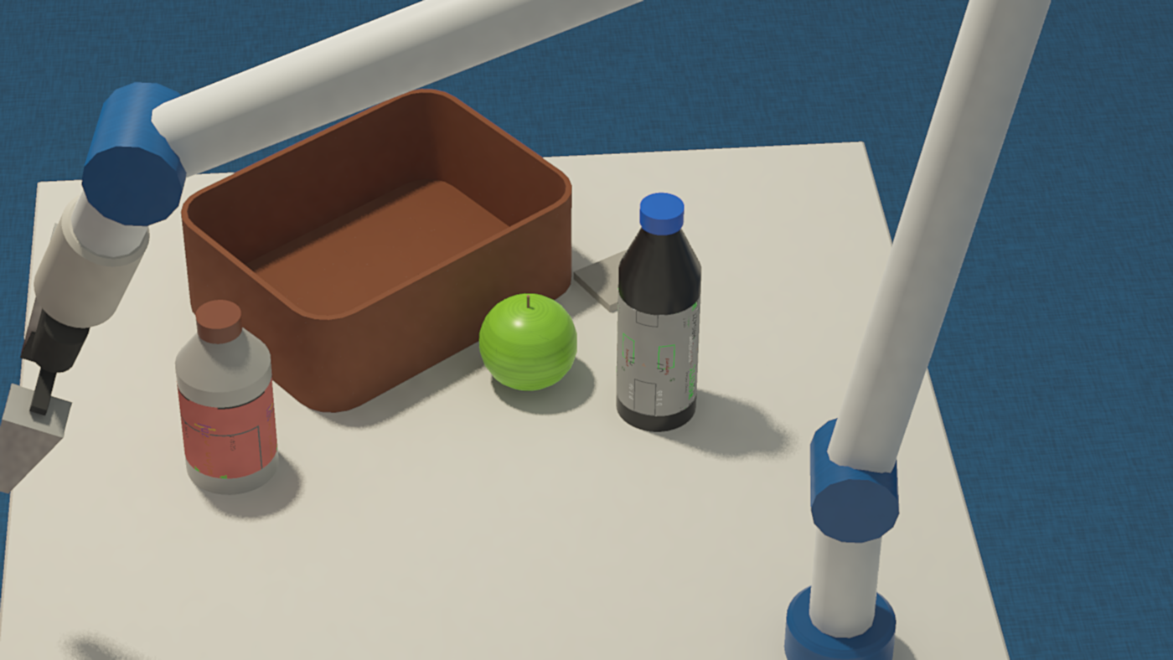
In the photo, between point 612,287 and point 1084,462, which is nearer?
point 612,287

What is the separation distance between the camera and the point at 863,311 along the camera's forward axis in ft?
6.95

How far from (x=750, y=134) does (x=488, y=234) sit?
1468 mm

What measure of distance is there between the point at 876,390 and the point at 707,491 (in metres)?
0.31

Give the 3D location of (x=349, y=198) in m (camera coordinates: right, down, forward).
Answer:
(-0.180, -0.100, 2.192)

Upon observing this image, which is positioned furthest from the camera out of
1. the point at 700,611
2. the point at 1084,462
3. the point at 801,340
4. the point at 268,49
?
the point at 268,49

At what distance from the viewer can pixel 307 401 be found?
6.648ft

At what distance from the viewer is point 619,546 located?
192.6 centimetres

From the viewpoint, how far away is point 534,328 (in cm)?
200.6

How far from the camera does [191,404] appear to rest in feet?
6.29

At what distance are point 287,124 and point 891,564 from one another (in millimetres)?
602

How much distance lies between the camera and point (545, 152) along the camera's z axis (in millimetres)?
3577

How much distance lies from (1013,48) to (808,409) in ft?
1.81

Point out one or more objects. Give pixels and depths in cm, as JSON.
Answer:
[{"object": "bottle", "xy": [226, 404], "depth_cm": 190.9}]

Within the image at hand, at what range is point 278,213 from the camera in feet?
7.04

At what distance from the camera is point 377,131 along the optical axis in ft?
7.14

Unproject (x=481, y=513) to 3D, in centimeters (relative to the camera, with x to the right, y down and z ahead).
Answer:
(-7.1, 12.4, 194.9)

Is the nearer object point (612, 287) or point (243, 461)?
point (243, 461)
